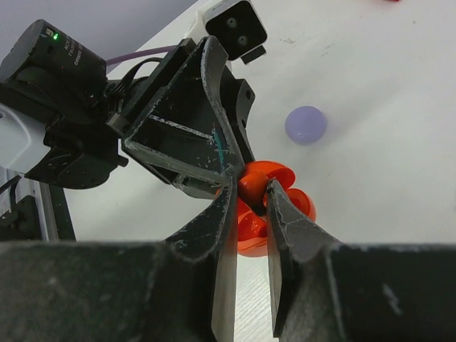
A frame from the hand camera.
Query: A card covers exactly one half of the image, right or left. Which half must it be if the purple disc is showing?
a) left b) right
Result: a) left
Query: If this photo were flipped top-to-bottom, on which side of centre would the purple disc be: right or left?
a) left b) right
Result: b) right
